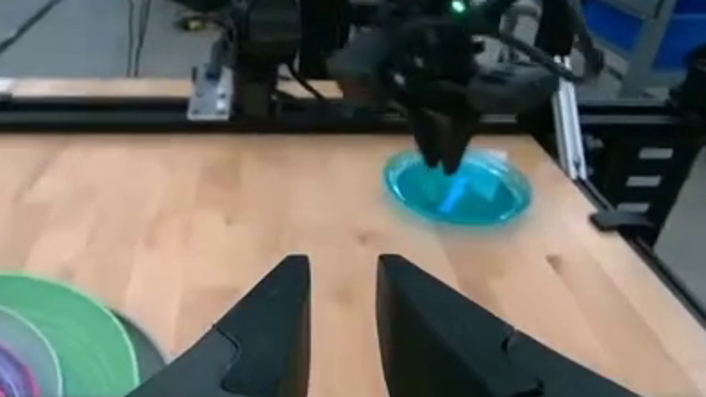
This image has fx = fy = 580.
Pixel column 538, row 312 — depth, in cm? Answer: Looks like 48.9 cm.
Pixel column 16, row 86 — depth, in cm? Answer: Looks like 74.9 cm.
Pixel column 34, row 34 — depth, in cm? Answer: Looks like 340.2 cm.
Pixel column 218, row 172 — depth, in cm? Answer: Looks like 62.9 cm.
